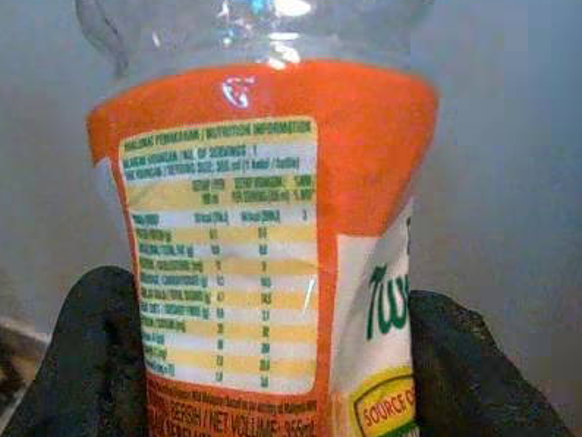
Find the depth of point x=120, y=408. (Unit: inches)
2.4 in
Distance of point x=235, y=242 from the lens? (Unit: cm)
6.3 cm
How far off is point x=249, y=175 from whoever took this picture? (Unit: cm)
6.3 cm
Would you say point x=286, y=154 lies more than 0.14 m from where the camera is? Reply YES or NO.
NO
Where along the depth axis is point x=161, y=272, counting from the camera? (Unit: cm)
6.5 cm
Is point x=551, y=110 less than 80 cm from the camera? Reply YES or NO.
YES
